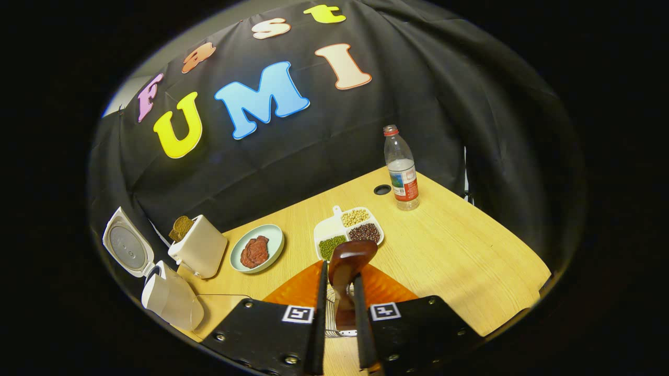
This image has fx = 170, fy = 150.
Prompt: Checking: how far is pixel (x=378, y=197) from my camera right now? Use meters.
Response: 0.466 meters

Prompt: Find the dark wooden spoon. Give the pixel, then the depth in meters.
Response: (x=349, y=258), 0.094 meters

